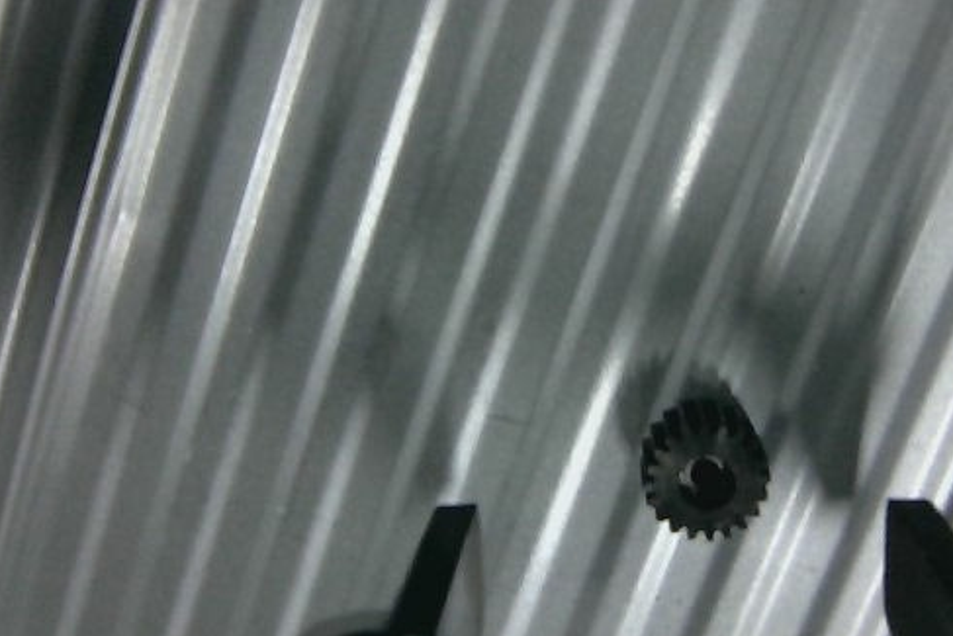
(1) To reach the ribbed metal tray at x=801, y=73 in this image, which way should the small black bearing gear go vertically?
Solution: up
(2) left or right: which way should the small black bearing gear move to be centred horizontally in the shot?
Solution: left
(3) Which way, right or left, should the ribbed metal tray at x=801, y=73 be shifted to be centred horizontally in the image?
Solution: left
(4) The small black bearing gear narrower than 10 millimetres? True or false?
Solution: False.
